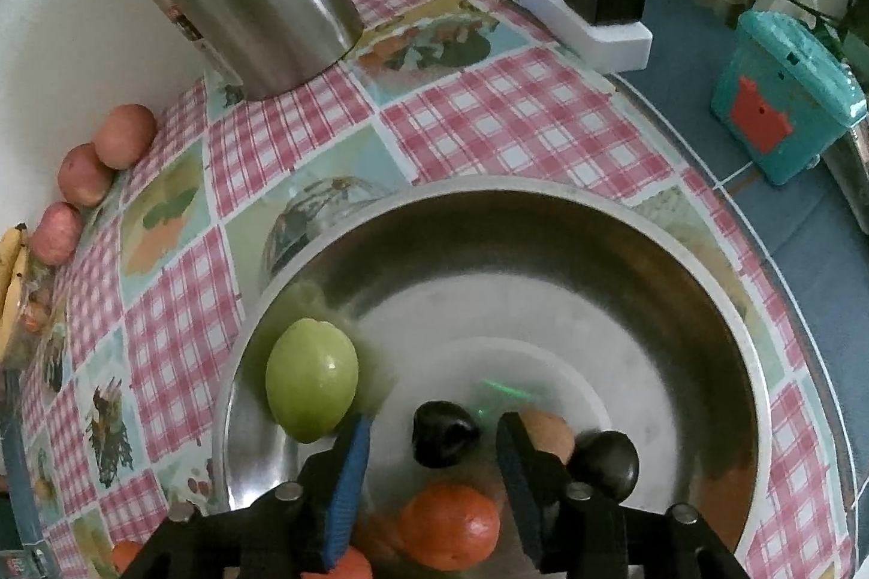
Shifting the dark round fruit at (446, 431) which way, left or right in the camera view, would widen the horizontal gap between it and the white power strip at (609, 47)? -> Left.
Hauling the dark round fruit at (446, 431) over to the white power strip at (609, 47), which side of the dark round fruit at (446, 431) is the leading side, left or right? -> Right.
